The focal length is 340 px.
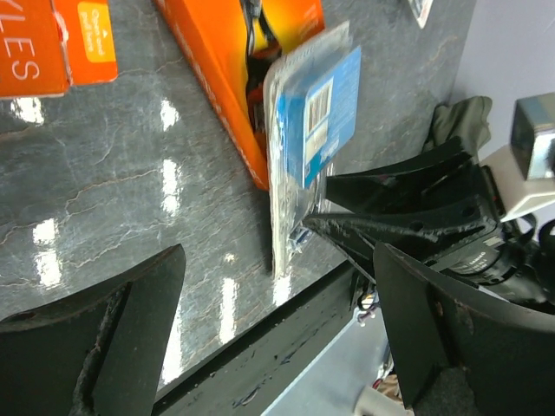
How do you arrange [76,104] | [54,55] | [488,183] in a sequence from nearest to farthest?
[54,55] → [76,104] → [488,183]

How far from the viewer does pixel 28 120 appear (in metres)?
0.132

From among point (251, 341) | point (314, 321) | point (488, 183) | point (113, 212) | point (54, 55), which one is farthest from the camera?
point (314, 321)

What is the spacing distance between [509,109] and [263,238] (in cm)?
65.0

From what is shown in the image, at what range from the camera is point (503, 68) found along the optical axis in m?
0.663

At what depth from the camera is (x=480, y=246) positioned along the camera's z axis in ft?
0.736

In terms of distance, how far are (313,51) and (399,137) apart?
333mm

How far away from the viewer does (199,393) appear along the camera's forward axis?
28.1cm

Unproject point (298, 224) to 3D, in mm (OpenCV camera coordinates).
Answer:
(14, 14, 294)

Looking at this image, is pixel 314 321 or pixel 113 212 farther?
pixel 314 321

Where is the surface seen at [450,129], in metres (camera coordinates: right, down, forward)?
(0.309, -0.147, 0.620)

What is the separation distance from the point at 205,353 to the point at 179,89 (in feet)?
0.660

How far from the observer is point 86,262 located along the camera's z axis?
16.8cm

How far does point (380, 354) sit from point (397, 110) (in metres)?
0.668

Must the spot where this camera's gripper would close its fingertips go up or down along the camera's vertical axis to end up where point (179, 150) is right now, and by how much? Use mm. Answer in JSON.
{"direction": "up", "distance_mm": 52}

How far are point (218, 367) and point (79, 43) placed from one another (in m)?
0.262

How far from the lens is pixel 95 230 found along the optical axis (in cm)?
16.7

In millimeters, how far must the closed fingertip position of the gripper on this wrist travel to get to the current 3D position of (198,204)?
89

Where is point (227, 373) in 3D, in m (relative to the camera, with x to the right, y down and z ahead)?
(-0.049, 0.149, 0.305)

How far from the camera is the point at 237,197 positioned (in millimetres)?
246

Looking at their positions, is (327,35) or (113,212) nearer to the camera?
(113,212)

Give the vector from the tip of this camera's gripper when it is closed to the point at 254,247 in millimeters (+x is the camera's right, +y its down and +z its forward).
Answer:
(-21, 13, 133)

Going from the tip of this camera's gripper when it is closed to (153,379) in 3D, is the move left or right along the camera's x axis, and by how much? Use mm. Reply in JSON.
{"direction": "left", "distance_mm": 41}

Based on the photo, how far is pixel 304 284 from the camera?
1.259 ft

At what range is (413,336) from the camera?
4.09 inches

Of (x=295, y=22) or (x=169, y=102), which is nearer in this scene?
(x=169, y=102)

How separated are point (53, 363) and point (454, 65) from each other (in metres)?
0.765
